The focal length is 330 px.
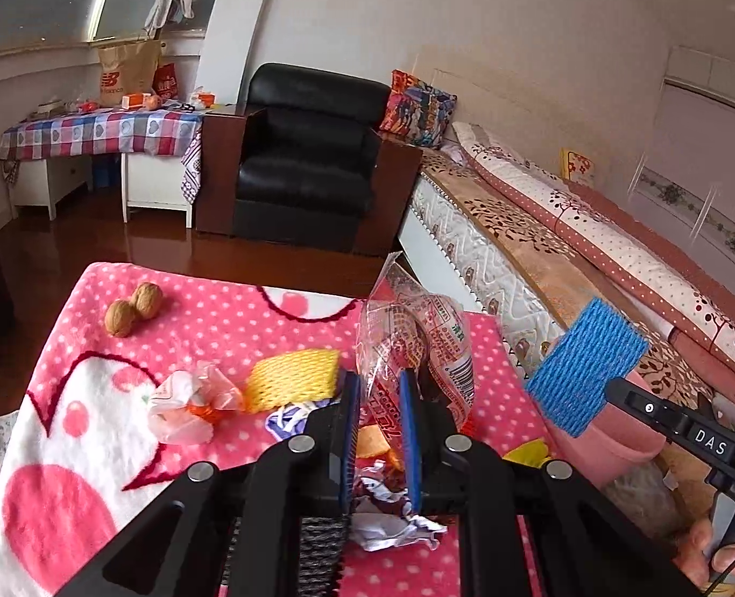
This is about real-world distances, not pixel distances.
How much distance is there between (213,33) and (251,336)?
75.33 inches

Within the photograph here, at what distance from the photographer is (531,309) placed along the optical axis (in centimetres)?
69.1

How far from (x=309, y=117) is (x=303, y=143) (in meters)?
0.157

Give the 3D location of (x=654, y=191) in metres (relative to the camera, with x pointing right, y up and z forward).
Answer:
(2.569, 0.966, 2.024)

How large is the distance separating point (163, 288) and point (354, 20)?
191.8 cm

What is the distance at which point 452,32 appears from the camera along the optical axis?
1.462m

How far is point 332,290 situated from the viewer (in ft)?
4.203

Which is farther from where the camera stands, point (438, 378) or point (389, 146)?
point (389, 146)

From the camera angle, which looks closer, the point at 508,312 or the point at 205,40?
the point at 508,312

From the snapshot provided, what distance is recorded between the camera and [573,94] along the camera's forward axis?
1717 millimetres

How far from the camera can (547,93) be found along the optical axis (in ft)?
5.590

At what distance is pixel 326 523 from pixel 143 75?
6.554ft

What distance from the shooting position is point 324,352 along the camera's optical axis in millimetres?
263

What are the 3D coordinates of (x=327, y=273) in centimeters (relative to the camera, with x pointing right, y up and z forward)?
(-16.3, 10.3, 136.2)

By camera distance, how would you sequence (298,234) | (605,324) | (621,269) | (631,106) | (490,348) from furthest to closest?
(631,106) → (298,234) → (621,269) → (490,348) → (605,324)

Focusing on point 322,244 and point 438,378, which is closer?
point 438,378

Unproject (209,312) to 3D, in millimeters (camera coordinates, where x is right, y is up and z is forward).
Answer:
(-166, -15, 319)

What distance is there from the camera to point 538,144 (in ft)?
6.251

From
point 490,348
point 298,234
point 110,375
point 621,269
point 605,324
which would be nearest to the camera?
point 605,324

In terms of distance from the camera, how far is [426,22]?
4.680ft

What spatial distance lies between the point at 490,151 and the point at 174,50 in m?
1.912

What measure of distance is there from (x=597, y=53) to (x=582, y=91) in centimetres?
40.9

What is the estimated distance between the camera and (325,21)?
1.384 metres
